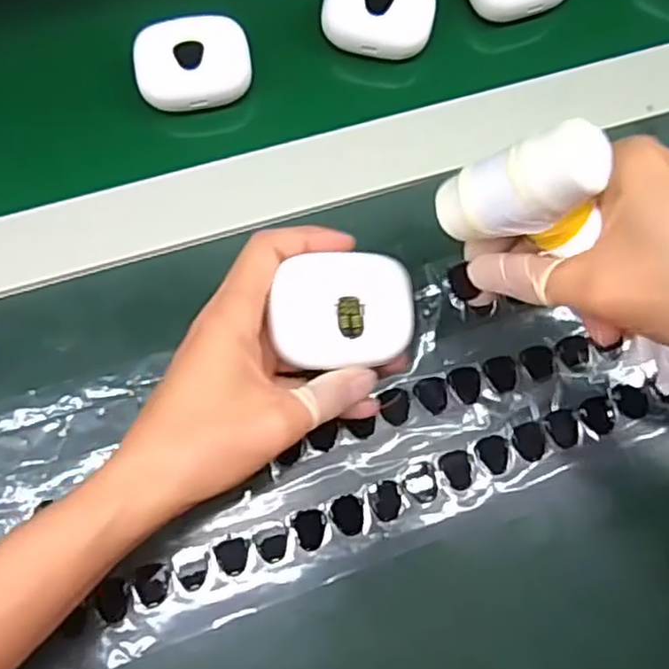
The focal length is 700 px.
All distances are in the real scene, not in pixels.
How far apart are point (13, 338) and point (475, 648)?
0.25 meters

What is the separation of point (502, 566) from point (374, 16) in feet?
0.92

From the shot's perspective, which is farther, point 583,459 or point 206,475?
point 583,459

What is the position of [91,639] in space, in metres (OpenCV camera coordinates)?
(-0.104, 0.131, 0.307)

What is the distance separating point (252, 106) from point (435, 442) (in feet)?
0.72

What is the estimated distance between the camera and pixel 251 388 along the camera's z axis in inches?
9.99

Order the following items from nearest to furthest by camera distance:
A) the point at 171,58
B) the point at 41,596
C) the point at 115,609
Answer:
the point at 41,596 < the point at 115,609 < the point at 171,58

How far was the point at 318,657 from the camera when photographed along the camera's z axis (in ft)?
1.00

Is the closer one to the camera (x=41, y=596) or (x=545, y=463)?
(x=41, y=596)

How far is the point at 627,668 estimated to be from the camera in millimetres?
306

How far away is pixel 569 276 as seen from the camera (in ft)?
0.78

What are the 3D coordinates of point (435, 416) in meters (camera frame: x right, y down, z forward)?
(0.047, 0.038, 0.329)

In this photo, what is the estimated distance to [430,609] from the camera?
31.1cm

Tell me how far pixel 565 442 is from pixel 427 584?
9.1cm

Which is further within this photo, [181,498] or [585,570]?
[585,570]

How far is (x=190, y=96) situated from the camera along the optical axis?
35.7cm

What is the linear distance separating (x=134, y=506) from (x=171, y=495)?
0.01 m

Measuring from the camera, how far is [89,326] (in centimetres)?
33.9

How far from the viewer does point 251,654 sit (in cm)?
30.4

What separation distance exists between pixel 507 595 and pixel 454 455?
64 mm

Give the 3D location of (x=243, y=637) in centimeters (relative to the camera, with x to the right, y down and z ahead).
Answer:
(-3.9, 12.9, 30.5)

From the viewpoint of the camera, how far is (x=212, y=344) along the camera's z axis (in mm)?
254

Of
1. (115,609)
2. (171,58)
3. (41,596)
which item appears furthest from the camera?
(171,58)
